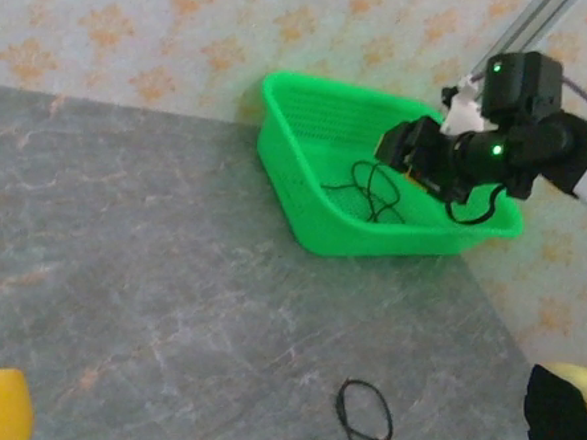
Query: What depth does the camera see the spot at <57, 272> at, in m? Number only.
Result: 0.44
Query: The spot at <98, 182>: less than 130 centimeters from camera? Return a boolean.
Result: True
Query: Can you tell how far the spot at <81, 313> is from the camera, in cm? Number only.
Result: 43
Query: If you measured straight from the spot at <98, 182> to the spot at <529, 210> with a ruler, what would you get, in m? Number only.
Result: 0.60
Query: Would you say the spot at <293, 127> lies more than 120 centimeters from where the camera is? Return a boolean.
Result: False
